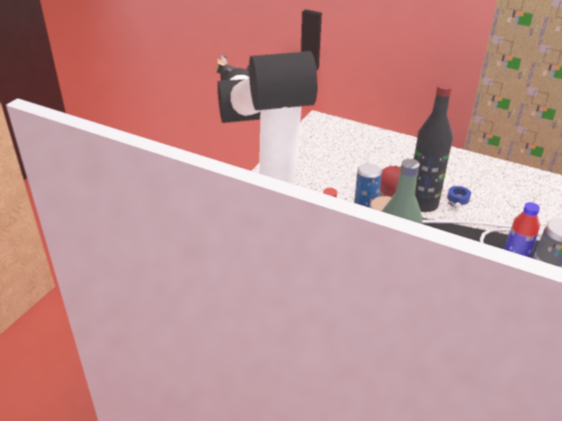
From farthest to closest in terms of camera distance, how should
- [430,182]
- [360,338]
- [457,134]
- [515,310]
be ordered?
[457,134]
[430,182]
[360,338]
[515,310]

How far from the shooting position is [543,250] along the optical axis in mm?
1230

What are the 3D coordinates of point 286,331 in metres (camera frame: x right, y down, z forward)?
(0.008, 0.160, 0.826)

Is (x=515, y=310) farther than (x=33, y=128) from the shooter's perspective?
No

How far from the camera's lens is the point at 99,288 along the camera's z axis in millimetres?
992

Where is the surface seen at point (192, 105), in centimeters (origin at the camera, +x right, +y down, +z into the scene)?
(-45.7, -54.4, 325.0)

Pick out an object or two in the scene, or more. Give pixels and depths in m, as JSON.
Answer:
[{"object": "bottle", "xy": [524, 231], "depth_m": 1.243}]

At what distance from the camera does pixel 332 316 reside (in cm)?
76.5

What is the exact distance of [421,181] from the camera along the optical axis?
139.4cm

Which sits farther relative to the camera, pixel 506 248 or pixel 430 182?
pixel 430 182

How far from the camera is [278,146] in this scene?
103.2 cm

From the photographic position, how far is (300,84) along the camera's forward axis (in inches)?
37.06

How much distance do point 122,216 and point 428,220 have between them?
30.62 inches

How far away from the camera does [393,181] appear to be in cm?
144.0

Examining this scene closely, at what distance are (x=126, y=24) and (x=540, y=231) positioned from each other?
3.401 m

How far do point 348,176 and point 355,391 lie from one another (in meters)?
0.797

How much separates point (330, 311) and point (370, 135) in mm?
1018

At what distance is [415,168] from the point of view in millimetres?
1049
